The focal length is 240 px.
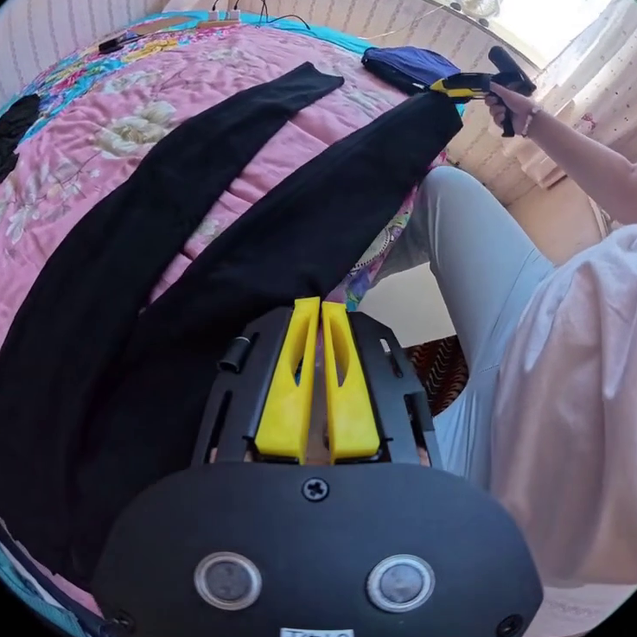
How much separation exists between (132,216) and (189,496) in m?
0.319

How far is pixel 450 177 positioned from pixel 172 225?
0.480 meters

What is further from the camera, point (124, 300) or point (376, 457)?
point (124, 300)

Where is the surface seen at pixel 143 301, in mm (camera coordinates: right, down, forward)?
(-179, -14, 213)

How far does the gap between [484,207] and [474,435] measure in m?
0.349

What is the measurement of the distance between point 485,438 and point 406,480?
0.228 meters

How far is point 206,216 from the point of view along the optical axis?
26.1 centimetres

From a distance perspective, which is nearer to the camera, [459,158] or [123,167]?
[123,167]

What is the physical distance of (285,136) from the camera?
1.018ft

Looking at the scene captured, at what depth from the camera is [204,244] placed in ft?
0.832

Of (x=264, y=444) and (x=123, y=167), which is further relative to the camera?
(x=123, y=167)

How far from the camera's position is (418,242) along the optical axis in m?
0.473

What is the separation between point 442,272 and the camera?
0.385 meters

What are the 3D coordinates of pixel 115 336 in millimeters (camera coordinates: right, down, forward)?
(-197, 22, 189)

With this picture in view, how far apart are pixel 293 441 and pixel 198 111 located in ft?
1.639

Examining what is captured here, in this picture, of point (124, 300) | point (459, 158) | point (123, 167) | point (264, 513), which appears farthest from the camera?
point (459, 158)

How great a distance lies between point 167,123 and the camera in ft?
0.930

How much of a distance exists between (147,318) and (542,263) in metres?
0.494

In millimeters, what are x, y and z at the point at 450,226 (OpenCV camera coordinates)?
(226, -154, 359)

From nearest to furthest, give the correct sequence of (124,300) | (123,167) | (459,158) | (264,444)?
(264,444), (124,300), (123,167), (459,158)

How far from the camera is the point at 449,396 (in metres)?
0.338

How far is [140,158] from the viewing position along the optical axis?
0.255m

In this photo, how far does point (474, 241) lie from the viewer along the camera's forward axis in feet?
1.059
